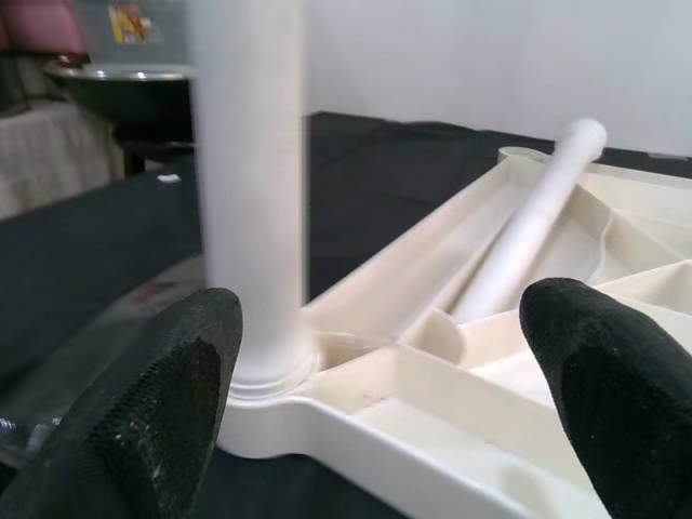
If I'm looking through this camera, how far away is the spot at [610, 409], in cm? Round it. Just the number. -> 7
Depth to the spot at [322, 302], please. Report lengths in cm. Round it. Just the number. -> 23
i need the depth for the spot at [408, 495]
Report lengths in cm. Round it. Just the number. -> 17
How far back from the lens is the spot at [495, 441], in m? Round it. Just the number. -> 0.19
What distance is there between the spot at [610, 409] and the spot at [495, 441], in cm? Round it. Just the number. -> 13
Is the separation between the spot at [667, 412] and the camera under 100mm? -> yes
